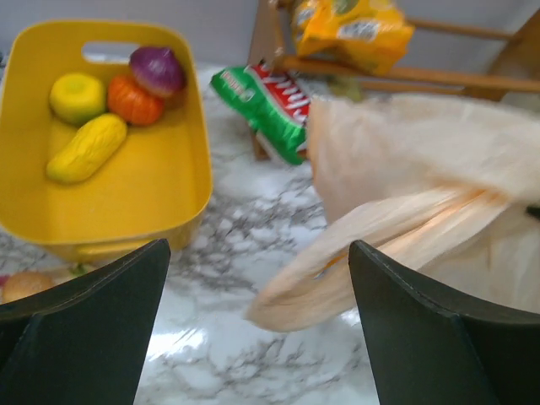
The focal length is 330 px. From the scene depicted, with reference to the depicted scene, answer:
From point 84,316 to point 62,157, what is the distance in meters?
0.40

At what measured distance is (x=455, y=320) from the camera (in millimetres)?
65

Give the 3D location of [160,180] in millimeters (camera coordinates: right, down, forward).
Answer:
(-160, -38, 472)

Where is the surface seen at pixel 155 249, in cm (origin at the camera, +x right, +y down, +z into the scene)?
(-4.8, 1.7, 13.4)

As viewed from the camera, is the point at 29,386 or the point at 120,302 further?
the point at 120,302

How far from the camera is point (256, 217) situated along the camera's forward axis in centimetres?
48.6

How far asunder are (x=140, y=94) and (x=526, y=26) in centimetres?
66.4

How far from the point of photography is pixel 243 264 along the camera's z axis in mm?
449

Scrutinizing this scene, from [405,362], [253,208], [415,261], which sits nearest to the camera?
[405,362]

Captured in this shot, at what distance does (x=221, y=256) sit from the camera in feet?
1.47

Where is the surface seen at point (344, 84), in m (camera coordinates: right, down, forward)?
(0.110, -0.185, 0.500)

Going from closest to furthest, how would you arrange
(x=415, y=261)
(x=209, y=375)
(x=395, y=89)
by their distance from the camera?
(x=415, y=261) → (x=209, y=375) → (x=395, y=89)

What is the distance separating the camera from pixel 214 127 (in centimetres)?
54.3

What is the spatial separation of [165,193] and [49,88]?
213 mm

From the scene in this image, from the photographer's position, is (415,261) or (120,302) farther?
(415,261)

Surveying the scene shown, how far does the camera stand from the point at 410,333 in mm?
86

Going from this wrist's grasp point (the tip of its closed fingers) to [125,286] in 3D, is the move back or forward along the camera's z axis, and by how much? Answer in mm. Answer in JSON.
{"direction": "back", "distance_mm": 43}

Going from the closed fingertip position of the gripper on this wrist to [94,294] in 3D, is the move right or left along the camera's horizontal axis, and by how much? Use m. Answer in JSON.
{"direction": "left", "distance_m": 0.042}

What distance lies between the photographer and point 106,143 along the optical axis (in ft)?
1.47

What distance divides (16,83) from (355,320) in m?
0.51

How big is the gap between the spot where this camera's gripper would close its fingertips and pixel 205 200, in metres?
0.23

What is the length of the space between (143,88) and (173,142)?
0.09m

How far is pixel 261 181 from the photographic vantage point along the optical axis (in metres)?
0.52

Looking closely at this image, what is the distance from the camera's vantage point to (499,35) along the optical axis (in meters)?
0.57

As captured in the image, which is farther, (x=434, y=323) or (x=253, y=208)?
(x=253, y=208)

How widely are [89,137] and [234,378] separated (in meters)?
0.35

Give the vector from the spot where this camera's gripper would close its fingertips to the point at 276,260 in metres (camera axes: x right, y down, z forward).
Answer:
(0.012, 0.056, 0.313)
